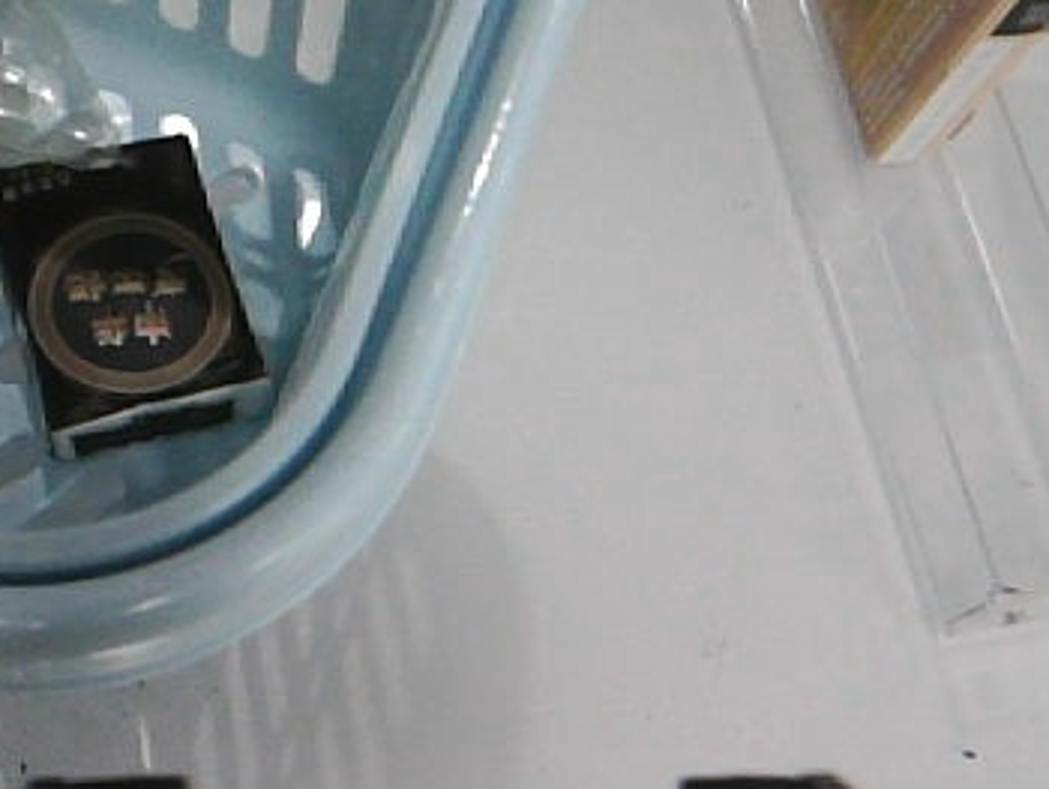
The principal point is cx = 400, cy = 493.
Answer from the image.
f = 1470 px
What is the position of the small black tissue packet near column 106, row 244 expressed in the camera frame? Axes: x right, y down, z forward. Answer in millimetres.
(-74, -62, 370)
